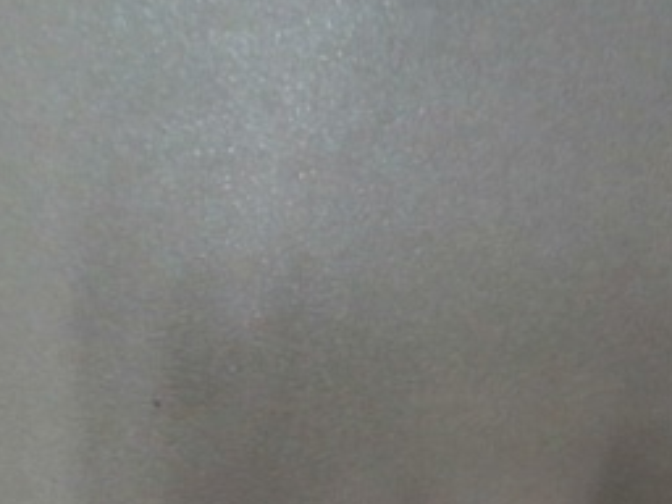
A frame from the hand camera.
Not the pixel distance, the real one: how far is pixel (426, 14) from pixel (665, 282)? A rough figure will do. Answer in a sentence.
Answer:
The distance separating pixel (426, 14) and pixel (665, 282) is roughly 5 cm.
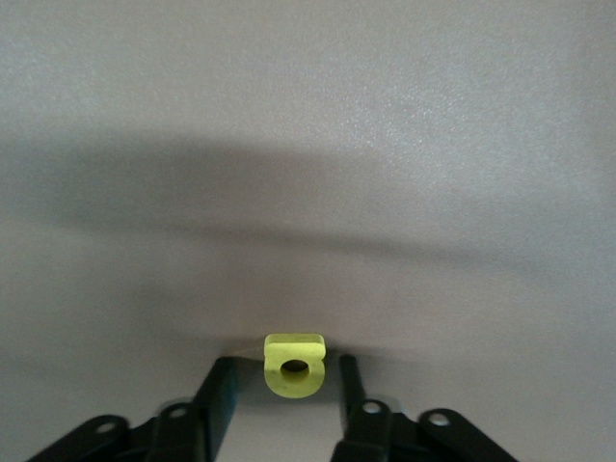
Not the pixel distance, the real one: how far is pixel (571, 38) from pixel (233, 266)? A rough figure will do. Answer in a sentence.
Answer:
The distance separating pixel (571, 38) and pixel (233, 266) is roughly 14 cm.
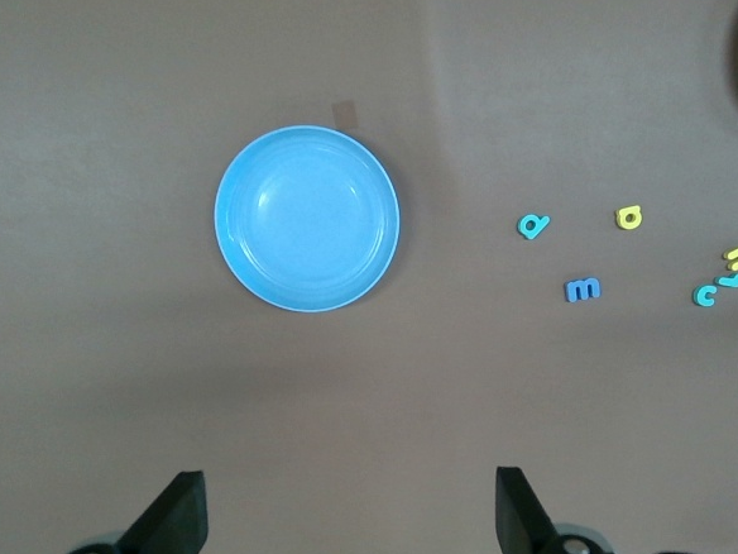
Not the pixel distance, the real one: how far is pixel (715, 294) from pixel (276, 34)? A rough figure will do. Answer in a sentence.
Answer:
The distance separating pixel (715, 294) and pixel (276, 34) is roughly 57 cm.
